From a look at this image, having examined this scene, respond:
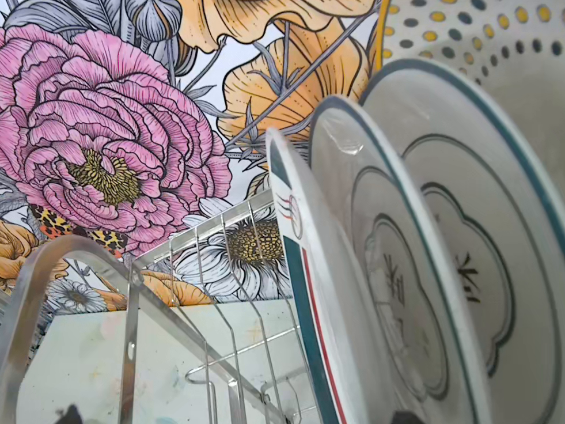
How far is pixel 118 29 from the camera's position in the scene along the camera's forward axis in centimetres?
35.3

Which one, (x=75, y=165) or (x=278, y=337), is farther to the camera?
(x=278, y=337)

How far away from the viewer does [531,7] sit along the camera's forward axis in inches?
5.42

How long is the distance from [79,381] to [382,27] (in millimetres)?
758

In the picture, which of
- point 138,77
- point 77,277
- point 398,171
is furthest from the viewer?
point 77,277

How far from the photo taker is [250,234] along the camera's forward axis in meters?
0.542

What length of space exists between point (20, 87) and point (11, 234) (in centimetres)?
31.9

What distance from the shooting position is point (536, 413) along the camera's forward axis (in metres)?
0.132

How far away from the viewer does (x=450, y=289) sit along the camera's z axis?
9.8 centimetres

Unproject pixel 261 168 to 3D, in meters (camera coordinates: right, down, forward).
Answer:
(-0.027, -0.047, 0.456)

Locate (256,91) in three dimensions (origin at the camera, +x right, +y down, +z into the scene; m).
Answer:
(-0.028, -0.112, 0.386)

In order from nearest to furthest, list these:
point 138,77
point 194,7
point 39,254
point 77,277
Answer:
1. point 39,254
2. point 194,7
3. point 138,77
4. point 77,277

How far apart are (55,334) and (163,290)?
0.317 m

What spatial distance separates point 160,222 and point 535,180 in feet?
1.655

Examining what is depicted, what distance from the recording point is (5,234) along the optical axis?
2.022ft

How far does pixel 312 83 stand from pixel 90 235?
42.9 centimetres

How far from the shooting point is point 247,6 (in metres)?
0.331

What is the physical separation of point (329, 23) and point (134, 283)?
0.846 feet

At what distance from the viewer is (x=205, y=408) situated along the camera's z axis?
56.5 cm

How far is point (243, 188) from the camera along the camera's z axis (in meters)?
0.482

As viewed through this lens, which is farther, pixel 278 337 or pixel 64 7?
pixel 278 337

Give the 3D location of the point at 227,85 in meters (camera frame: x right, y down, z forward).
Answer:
(-0.057, -0.118, 0.384)
